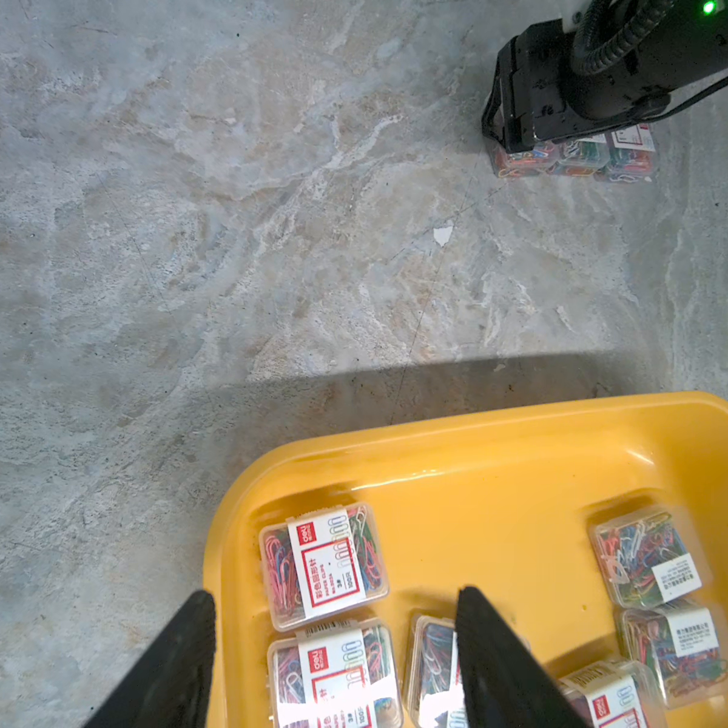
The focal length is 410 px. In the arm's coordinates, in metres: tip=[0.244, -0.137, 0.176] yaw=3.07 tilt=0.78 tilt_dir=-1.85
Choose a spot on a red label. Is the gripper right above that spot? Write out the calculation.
Red label: pixel (315, 656)
Spot straight below the gripper: (283, 544)
Offset right in the picture ≈ 0.018 m
Offset up in the picture ≈ -0.052 m
Picture right, in the arm's axes = (cos(yaw), sin(yaw)) = (cos(3.07), sin(3.07)) = (-0.997, 0.072)
Picture up, in the arm's axes = (-sin(yaw), cos(yaw)) = (-0.072, -0.997)
Move = offset right × picture right + offset up × picture up = 0.018 × (-0.997, 0.072) + (-0.052) × (-0.072, -0.997) = (-0.014, 0.053) m
Target = tip + move = (0.244, -0.137) + (-0.014, 0.053) = (0.230, -0.084) m
Distance to move = √((-0.014)² + 0.053²) = 0.055 m
Lined up (within 0.02 m)? 0.055 ≥ 0.02, so no
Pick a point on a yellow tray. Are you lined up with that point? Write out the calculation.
Yellow tray: pixel (485, 491)
Spot straight below the gripper: (283, 544)
Offset right in the picture ≈ 0.140 m
Offset up in the picture ≈ 0.027 m
Picture right, in the arm's axes = (cos(yaw), sin(yaw)) = (cos(3.07), sin(3.07)) = (-0.997, 0.072)
Picture up, in the arm's axes = (-sin(yaw), cos(yaw)) = (-0.072, -0.997)
Move = offset right × picture right + offset up × picture up = 0.140 × (-0.997, 0.072) + 0.027 × (-0.072, -0.997) = (-0.142, -0.017) m
Target = tip + move = (0.244, -0.137) + (-0.142, -0.017) = (0.102, -0.154) m
Distance to move = √((-0.142)² + (-0.017)²) = 0.143 m
Lined up (within 0.02 m)? 0.143 ≥ 0.02, so no
